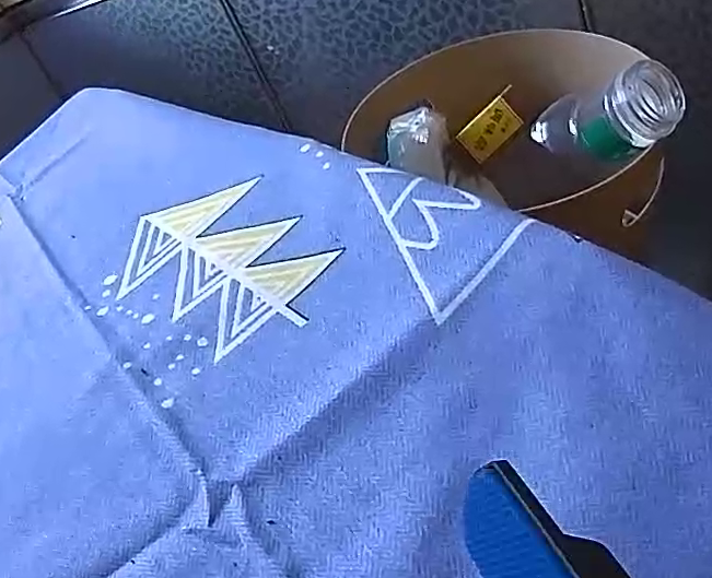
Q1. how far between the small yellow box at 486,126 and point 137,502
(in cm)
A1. Approximately 28.2 cm

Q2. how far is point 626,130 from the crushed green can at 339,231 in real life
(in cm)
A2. Not in this picture

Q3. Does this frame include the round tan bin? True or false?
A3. True

